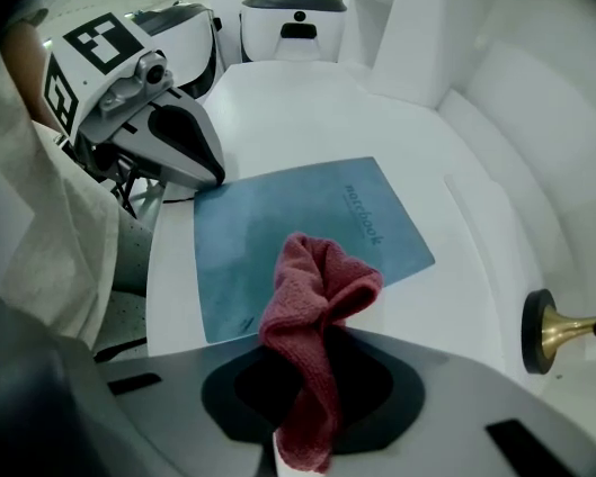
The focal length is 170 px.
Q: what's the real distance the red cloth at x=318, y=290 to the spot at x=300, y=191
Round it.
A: 4 in.
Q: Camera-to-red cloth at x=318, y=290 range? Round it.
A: 4 in.
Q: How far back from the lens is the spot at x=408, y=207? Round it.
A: 7 in.
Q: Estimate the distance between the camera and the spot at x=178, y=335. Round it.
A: 5 in.
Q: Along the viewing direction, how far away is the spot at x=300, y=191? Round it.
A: 7 in.
